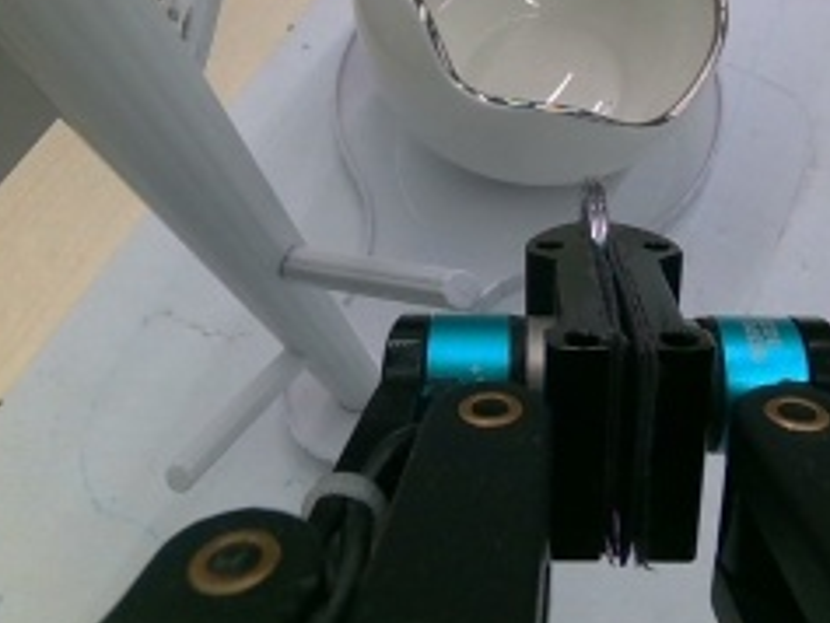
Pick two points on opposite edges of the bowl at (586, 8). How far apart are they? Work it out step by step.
Real size ≈ 13.3 cm
Edges: (355, 8), (726, 8)
Size in pixels = 726 − 355 = 371 px
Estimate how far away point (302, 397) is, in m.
0.276
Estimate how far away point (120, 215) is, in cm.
33.8
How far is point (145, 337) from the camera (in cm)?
29.6
